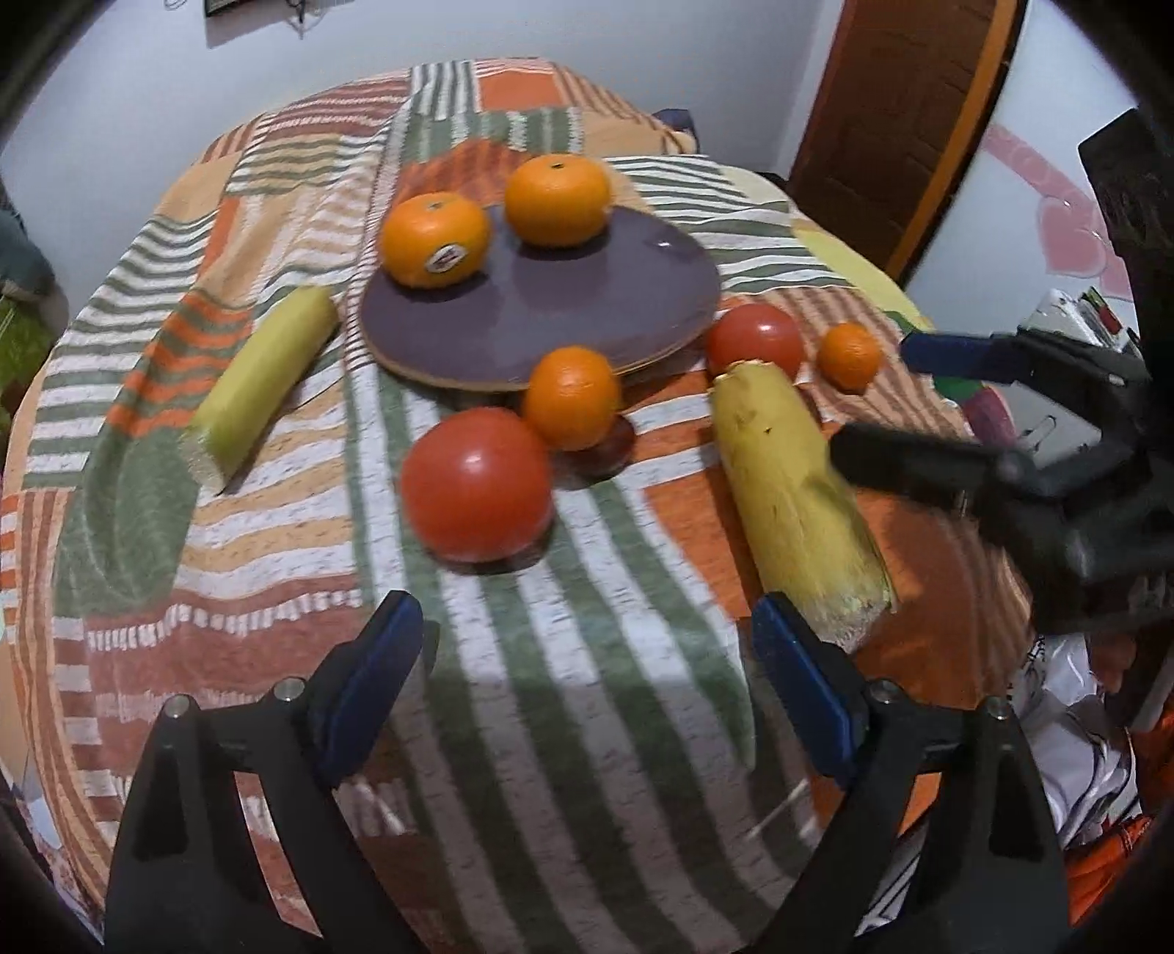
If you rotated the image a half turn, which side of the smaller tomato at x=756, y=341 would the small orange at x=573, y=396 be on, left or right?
right
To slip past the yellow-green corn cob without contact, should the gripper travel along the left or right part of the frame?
right
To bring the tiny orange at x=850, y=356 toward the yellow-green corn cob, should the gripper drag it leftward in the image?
yes
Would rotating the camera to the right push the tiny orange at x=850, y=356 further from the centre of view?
no
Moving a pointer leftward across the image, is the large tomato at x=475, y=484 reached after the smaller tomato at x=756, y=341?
yes
